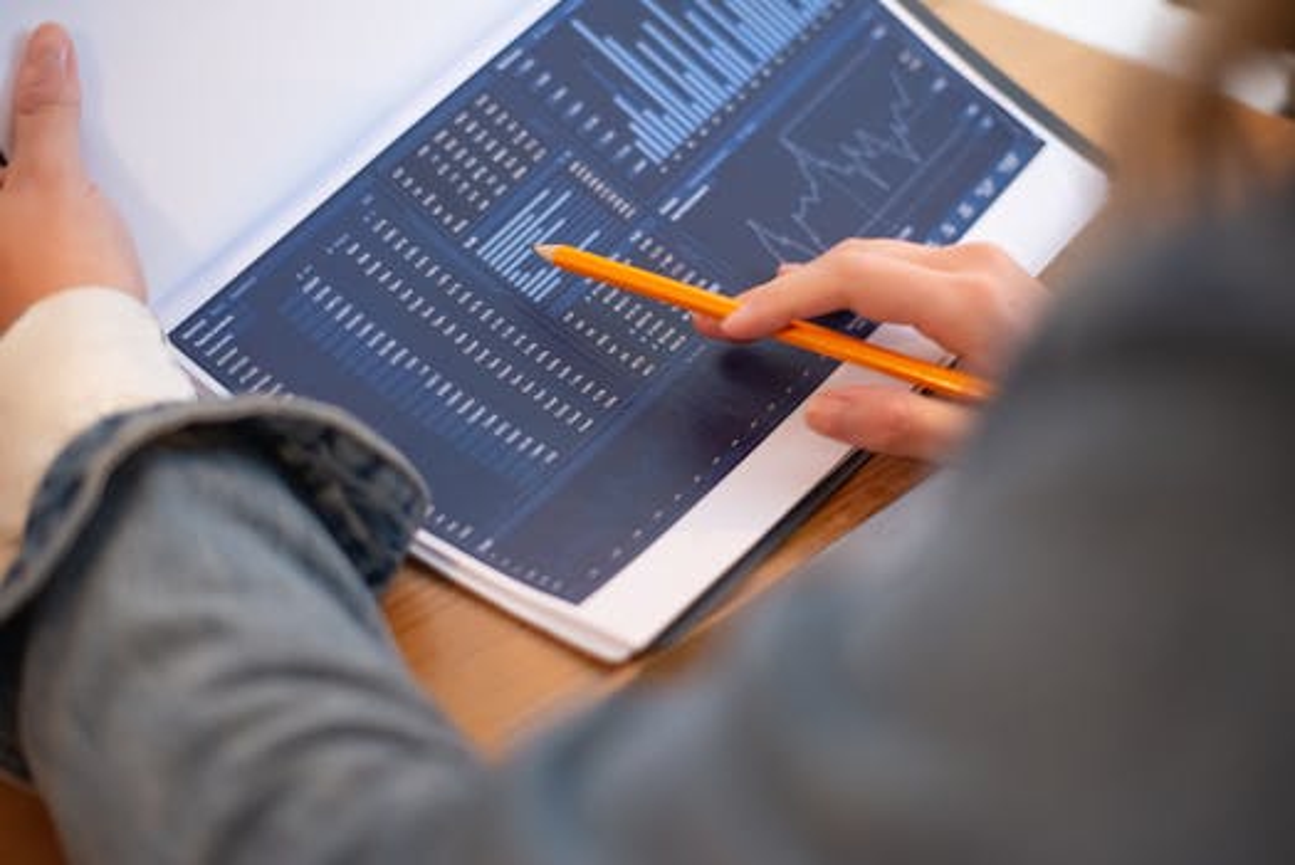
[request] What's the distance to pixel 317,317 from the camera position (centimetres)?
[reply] I'd estimate 83.6 centimetres.
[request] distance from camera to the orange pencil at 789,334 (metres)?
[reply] It's about 0.839 metres away.
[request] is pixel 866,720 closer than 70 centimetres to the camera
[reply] Yes
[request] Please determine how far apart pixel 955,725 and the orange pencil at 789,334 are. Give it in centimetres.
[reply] The distance is about 30.3 centimetres.
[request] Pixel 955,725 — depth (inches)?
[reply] I'd estimate 21.7 inches.
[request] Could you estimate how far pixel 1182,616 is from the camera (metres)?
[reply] Looks like 0.542 metres.
